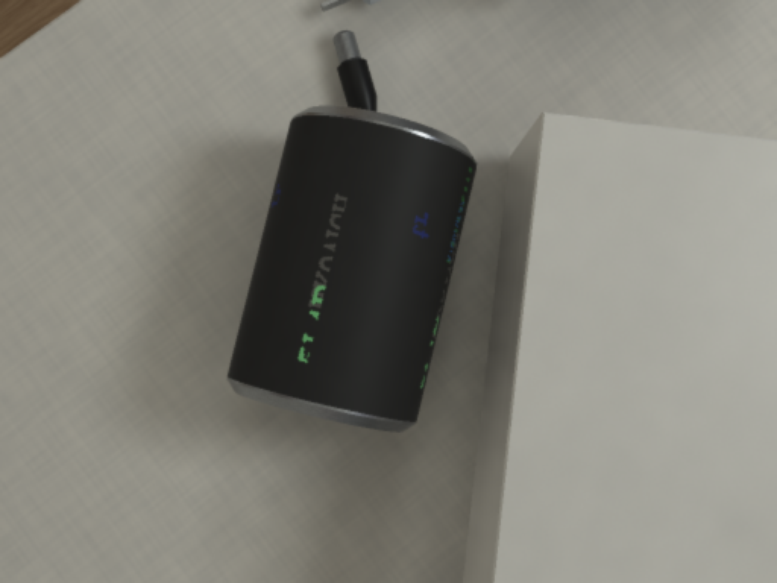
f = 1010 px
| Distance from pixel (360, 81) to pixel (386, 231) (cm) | 9.2 centimeters |
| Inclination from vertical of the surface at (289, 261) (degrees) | 53 degrees |
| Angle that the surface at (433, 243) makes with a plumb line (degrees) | 43 degrees |
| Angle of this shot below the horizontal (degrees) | 87 degrees |
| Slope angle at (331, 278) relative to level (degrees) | 8 degrees |
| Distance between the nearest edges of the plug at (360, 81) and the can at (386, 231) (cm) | 1.0 centimeters |
